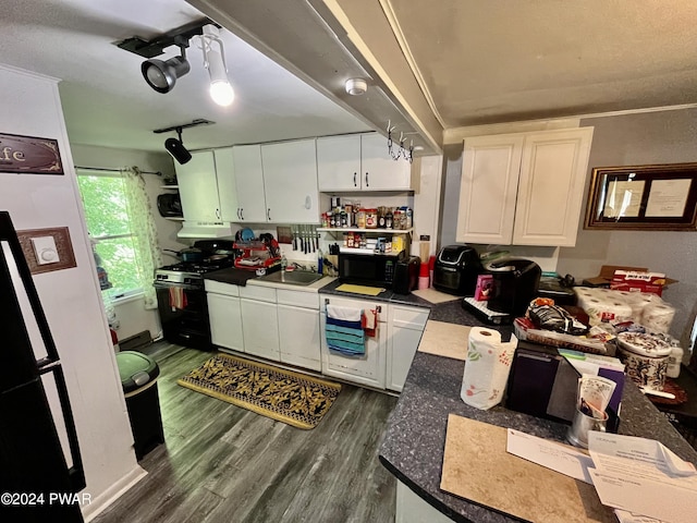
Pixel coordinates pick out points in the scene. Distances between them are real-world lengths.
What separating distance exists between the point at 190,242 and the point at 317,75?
3.60 meters

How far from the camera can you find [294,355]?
2.64m

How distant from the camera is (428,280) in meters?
2.36

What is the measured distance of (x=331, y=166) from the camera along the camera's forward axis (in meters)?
2.44

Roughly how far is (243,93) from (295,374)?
7.66ft

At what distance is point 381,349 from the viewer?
7.52 feet

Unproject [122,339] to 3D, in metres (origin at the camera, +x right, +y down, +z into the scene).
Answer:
(-2.58, 0.89, 3.07)

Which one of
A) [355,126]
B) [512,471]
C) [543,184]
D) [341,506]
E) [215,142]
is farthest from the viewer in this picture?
[215,142]

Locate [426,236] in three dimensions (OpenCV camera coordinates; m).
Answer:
(0.70, -0.22, 2.42)

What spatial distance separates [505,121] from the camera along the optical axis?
201 cm

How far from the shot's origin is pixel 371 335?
7.49 feet

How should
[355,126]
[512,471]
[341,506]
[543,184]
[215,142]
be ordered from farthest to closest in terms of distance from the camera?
[215,142] > [355,126] > [543,184] > [341,506] > [512,471]

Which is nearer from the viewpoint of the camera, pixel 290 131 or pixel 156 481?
pixel 156 481

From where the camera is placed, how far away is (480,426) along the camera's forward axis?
2.92 ft

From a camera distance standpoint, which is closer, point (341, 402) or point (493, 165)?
point (493, 165)

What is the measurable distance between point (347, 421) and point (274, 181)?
2.26 m

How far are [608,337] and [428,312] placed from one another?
3.27 ft

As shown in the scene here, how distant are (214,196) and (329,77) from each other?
2.68 m

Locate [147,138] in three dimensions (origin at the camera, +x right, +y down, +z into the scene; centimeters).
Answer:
(-190, -116, 254)

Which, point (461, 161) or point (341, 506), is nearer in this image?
point (341, 506)

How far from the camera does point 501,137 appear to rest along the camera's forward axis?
1.85 metres

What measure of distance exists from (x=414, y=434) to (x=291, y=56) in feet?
3.79

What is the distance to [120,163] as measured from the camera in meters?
3.00
